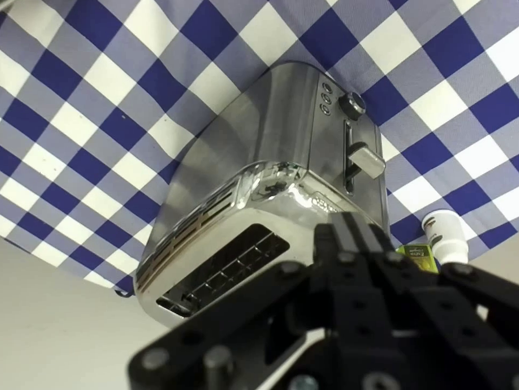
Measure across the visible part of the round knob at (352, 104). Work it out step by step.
Actual span ≈ 2.5 cm
Endpoints: (344, 94), (361, 115)
Span in the image = √((361 − 344)² + (115 − 94)²) = 27 px
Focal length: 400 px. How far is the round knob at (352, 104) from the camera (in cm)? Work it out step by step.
Depth = focal length × actual span / span in the image = 400 × 2.5 / 27 = 37.0 cm
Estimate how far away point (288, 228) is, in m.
0.28
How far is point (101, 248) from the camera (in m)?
0.59
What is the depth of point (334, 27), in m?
0.37
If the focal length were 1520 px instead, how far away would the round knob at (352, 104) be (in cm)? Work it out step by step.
Depth = focal length × actual span / span in the image = 1520 × 2.5 / 27 = 140.7 cm
